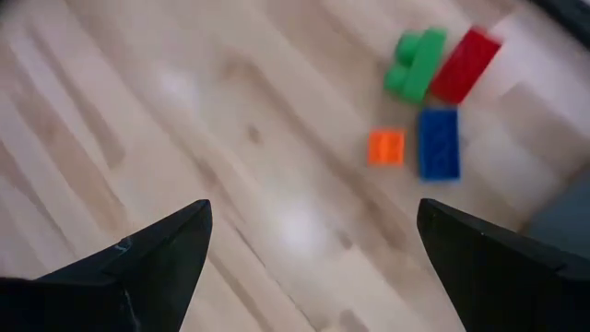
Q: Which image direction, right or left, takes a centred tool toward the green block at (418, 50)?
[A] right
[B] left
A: A
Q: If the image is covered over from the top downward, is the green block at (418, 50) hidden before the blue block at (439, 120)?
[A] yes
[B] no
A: A
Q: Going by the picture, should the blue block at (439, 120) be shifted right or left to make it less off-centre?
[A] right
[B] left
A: B
